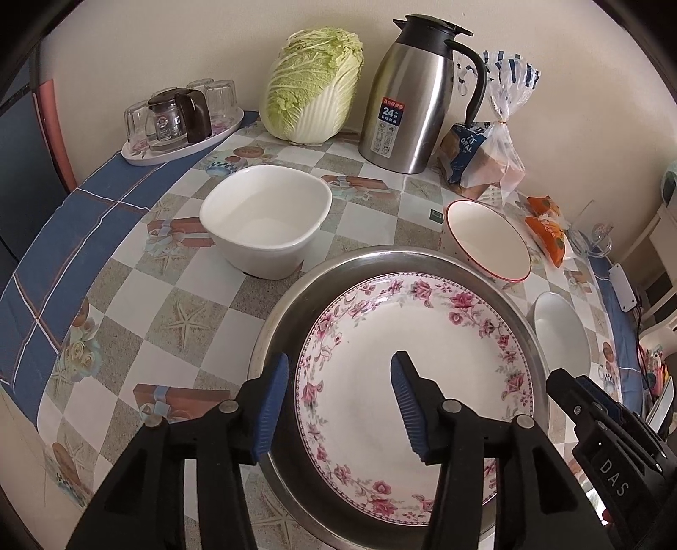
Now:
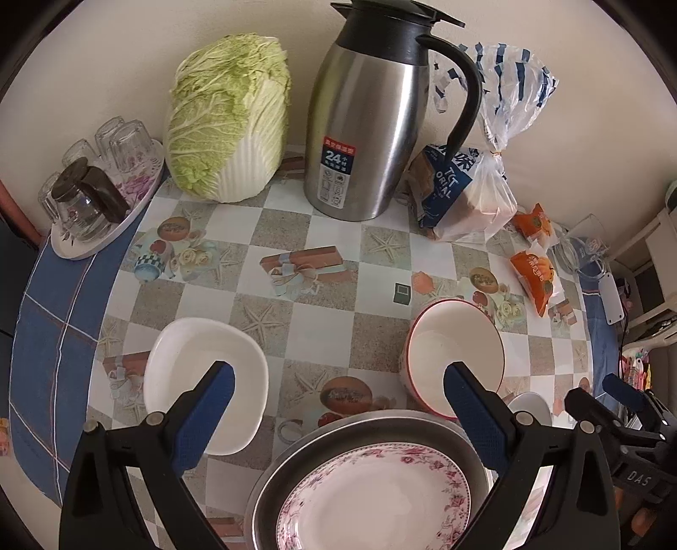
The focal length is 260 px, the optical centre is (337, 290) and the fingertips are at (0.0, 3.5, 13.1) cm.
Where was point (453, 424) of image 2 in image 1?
[492, 283]
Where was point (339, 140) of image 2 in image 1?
[394, 99]
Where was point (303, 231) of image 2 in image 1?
[357, 168]
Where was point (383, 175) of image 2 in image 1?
[421, 134]
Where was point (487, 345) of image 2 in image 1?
[513, 246]
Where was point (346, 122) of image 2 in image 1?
[399, 92]
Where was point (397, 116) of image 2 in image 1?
[432, 90]
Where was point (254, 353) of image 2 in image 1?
[322, 190]
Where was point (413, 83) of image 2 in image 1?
[443, 69]
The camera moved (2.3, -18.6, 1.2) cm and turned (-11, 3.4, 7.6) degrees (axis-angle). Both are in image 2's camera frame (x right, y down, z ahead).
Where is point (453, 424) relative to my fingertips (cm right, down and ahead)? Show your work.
In image 1: (492, 283)
Lens distortion: too large to triangulate
Depth ≈ 19.7 cm
Right of the camera ≈ 10.6 cm
Down from the camera ≈ 12.2 cm
From the fingertips = (right, down, depth) − fingertips = (10.6, 12.2, 19.7) − (0.0, 3.5, 13.1) = (10.6, 8.7, 6.6) cm
Between the fingers? no
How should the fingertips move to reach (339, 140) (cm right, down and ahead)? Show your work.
In image 1: (394, 99)
Lens distortion: too large to triangulate
Depth ≈ 22.8 cm
Right of the camera ≈ 0.2 cm
Down from the camera ≈ -15.0 cm
From the fingertips = (right, down, depth) − fingertips = (0.2, -15.0, 22.8) − (0.0, 3.5, 13.1) = (0.2, -18.5, 9.7) cm
Between the fingers? no
